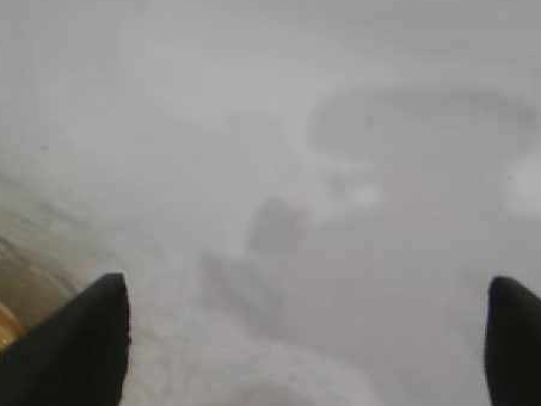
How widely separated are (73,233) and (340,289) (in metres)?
0.113

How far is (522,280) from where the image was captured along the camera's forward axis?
0.712 ft

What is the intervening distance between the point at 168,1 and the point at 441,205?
5.38 inches

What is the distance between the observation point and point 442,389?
22.5cm

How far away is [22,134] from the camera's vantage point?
26.8cm

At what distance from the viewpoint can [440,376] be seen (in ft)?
0.740

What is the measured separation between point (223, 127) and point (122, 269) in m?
0.071

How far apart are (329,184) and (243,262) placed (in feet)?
0.150

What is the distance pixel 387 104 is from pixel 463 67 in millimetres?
31

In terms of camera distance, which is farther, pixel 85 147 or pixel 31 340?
pixel 85 147

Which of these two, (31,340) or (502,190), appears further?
(502,190)

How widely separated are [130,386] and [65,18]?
6.08 inches

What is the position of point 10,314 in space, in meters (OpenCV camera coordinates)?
(-0.096, 0.041, 0.239)

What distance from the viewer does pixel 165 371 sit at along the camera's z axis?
253 millimetres

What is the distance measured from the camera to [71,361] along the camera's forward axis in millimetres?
97

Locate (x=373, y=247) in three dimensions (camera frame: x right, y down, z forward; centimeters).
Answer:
(3.9, 1.7, 23.0)

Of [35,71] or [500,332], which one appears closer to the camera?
[500,332]

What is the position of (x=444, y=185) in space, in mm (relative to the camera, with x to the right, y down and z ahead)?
(64, -6, 223)

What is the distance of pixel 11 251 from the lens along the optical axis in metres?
0.269

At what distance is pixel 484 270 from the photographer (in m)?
0.220

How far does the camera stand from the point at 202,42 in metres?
0.246
